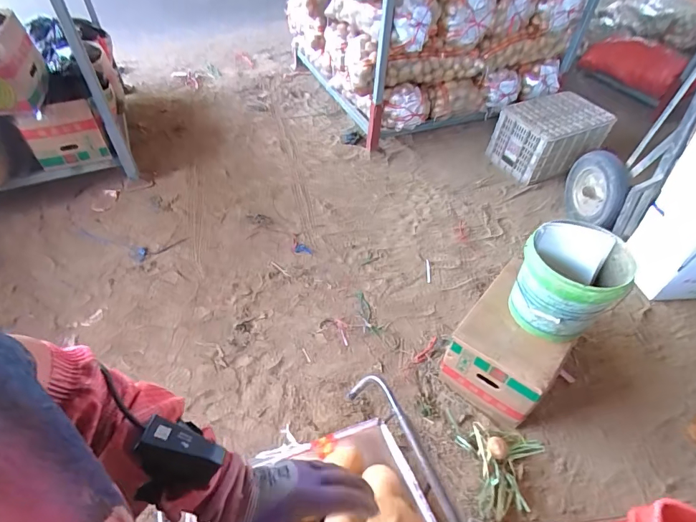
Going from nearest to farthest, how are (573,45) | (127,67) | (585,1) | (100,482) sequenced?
(100,482) < (585,1) < (573,45) < (127,67)

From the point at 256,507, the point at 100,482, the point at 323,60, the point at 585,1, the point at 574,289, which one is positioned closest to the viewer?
the point at 100,482

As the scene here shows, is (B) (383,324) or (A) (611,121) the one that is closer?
(B) (383,324)

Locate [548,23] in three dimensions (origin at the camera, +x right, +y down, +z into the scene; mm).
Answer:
(826, -978, 1656)

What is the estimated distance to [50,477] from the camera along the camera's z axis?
204 mm

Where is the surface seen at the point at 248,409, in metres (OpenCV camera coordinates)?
(-0.298, 0.445, 1.202)

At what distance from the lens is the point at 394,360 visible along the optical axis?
4.315 feet

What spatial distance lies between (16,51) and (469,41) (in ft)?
5.196

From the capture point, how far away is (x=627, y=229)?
1.424 metres

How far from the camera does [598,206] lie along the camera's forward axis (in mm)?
1503

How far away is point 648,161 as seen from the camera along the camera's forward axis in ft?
4.422

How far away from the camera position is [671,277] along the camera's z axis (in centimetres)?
130.0

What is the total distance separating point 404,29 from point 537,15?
1.943 feet

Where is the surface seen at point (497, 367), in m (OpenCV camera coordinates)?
(0.389, 0.277, 1.045)

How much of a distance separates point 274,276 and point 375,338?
44.9 centimetres

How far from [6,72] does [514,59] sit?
1915 millimetres

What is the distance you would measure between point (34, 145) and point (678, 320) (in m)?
2.295

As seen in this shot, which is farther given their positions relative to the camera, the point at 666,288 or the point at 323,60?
the point at 323,60

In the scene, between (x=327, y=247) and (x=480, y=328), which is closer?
(x=480, y=328)

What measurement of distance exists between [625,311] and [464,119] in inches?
42.56

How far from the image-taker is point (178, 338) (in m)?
1.334

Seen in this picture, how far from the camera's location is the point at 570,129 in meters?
1.659

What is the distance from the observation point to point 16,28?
1245 millimetres
